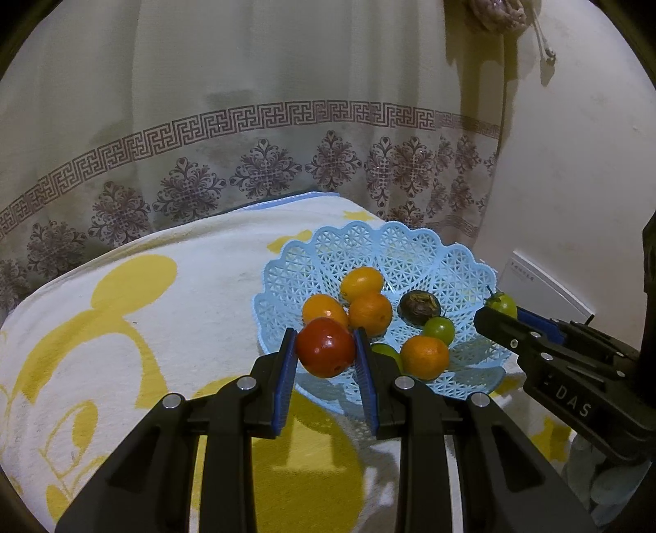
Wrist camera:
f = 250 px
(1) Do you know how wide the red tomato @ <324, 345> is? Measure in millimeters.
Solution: 26 millimeters, roughly.
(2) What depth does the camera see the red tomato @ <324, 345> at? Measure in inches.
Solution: Somewhere near 4.2 inches.
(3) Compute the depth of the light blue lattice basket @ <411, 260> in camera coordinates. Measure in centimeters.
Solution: About 27.0 centimeters.
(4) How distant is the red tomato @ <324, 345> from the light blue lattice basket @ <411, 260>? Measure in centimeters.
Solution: About 19.4 centimeters apart.
